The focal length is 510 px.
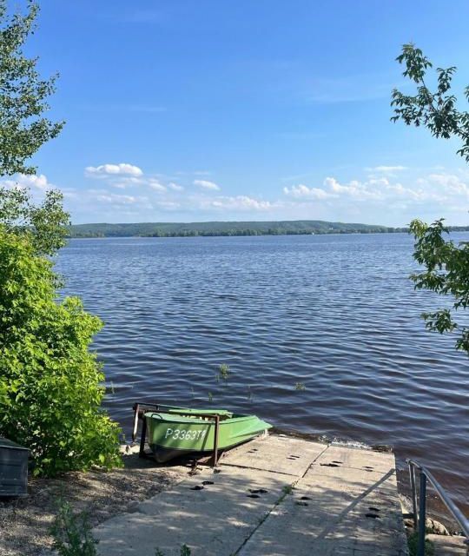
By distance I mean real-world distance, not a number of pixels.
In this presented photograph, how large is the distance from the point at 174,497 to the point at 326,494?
2643 mm

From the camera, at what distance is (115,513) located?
23.5 feet

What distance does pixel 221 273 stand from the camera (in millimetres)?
62469

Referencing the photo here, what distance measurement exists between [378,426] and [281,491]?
274 inches

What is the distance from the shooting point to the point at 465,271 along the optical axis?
261 inches

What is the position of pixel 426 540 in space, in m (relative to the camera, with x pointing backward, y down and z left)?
(-7.46, 3.84, -2.81)

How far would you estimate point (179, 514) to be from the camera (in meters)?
7.33

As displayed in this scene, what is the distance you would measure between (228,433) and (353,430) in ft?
16.2

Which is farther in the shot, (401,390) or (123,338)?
(123,338)

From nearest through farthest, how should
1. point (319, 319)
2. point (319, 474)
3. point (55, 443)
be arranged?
point (55, 443) → point (319, 474) → point (319, 319)

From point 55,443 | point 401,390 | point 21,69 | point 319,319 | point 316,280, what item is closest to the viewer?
point 55,443

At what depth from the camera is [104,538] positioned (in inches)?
248

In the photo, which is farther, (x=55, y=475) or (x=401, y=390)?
(x=401, y=390)

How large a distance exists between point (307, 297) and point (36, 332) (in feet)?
102

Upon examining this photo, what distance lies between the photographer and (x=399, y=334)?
2567cm

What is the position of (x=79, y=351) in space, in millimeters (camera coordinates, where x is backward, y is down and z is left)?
(-9203, 1321, 2791)

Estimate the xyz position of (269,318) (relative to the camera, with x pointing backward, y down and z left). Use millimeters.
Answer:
(-29953, 2366, -2061)

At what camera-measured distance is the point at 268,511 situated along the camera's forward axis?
7.77 meters

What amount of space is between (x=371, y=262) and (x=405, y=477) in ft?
230

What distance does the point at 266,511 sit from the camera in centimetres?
777

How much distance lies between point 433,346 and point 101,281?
1487 inches

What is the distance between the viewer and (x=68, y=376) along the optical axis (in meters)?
8.34

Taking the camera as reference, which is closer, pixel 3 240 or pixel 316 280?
pixel 3 240
